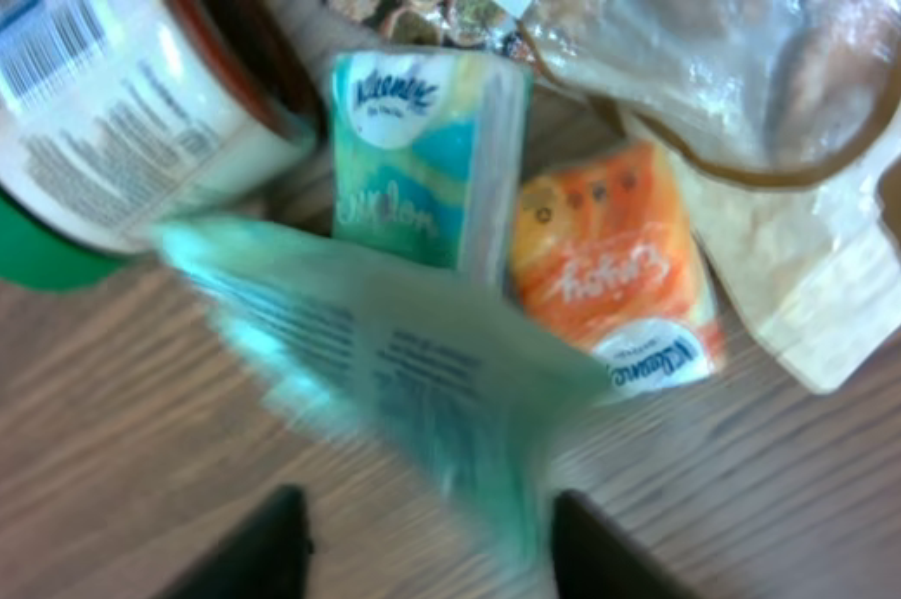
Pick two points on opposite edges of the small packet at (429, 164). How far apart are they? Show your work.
Physical span ≈ 5.0 cm
Endpoints: (335, 153), (518, 175)
Apparent span = √((518 − 335)² + (175 − 153)²) = 184 px
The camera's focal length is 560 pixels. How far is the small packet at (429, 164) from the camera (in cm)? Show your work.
Distance = focal length × physical span ÷ apparent span = 560 × 5.0 ÷ 184 = 15.2 cm
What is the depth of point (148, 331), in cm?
20.9
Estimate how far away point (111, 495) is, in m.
0.235
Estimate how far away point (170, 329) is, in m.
0.208
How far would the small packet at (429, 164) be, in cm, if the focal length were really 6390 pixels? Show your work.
Distance = focal length × physical span ÷ apparent span = 6390 × 5.0 ÷ 184 = 173.6 cm
